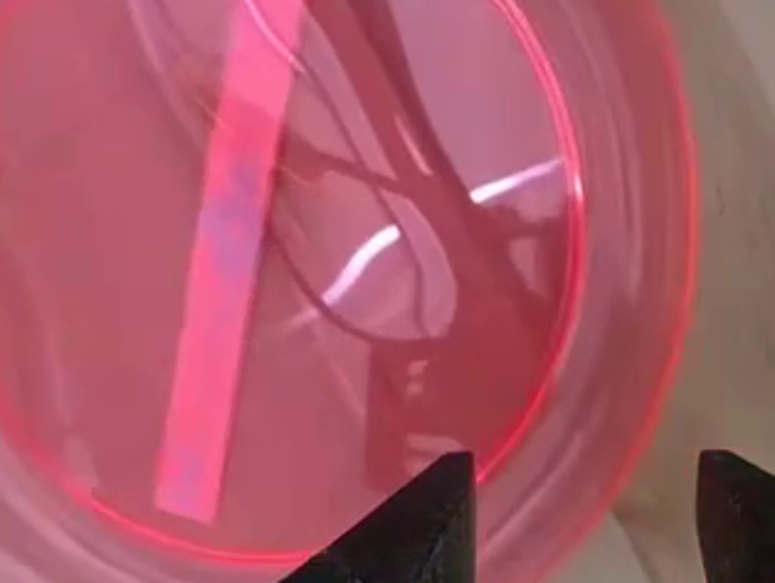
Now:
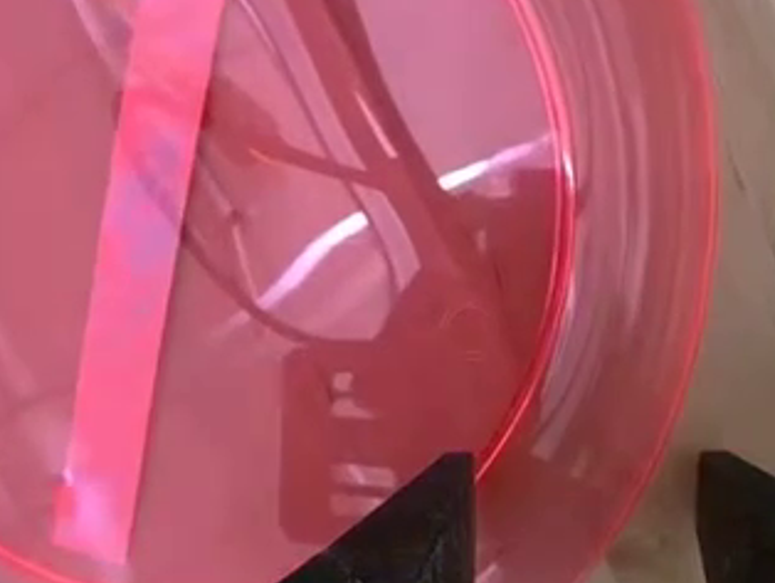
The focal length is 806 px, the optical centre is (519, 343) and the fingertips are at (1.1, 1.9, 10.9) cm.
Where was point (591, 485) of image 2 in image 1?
[598, 453]
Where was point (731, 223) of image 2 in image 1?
[710, 227]
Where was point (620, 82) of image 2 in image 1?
[614, 108]
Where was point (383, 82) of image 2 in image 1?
[423, 111]
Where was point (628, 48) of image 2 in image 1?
[623, 83]
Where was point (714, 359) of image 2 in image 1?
[702, 349]
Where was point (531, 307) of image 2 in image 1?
[550, 303]
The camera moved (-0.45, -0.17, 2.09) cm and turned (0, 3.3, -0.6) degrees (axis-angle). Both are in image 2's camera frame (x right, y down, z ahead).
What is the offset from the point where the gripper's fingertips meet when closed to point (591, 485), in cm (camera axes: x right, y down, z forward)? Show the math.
In image 1: (598, 453)
Lens distortion: small
Without the rotation = (598, 453) rotated by (0, -3.3, 0.6) degrees = (550, 453)
Disparity in x = 550 − 591 = -41 px
Pixels from centre = 550 − 519 = 31 px
Depth = (focal length × move right − pixels from centre × move ahead) ÷ disparity = (806 × (-0.45) − 31 × 2.09) ÷ (-41) = (-362.7 − 64.79) ÷ (-41) = -427.49 ÷ (-41) = 10.4 cm
Right of the camera = (x − centre x) × depth ÷ focal length = (591 − 519) × 10.4 ÷ 806 = 0.9 cm
Down from the camera = (y − centre y) × depth ÷ focal length = (485 − 343) × 10.4 ÷ 806 = 1.8 cm
From the fingertips = (right, down, depth) − fingertips = (0.9, 1.8, 10.4) − (1.1, 1.9, 10.9) = (-0.2, -0.1, -0.5) cm
Is that point where the fingertips would close? yes
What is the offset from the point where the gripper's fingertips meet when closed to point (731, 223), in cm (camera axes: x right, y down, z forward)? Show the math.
In image 1: (710, 227)
Lens distortion: small
Without the rotation = (710, 227) rotated by (0, -3.3, 0.6) degrees = (663, 230)
Disparity in x = 663 − 731 = -68 px
Pixels from centre = 663 − 519 = 144 px
Depth = (focal length × move right − pixels from centre × move ahead) ÷ disparity = (806 × (-0.45) − 144 × 2.09) ÷ (-68) = (-362.7 − 300.96) ÷ (-68) = -663.66 ÷ (-68) = 9.8 cm
Right of the camera = (x − centre x) × depth ÷ focal length = (731 − 519) × 9.8 ÷ 806 = 2.6 cm
Down from the camera = (y − centre y) × depth ÷ focal length = (223 − 343) × 9.8 ÷ 806 = -1.5 cm
From the fingertips = (right, down, depth) − fingertips = (2.6, -1.5, 9.8) − (1.1, 1.9, 10.9) = (1.5, -3.4, -1.1) cm
Is that point where the fingertips would close? no
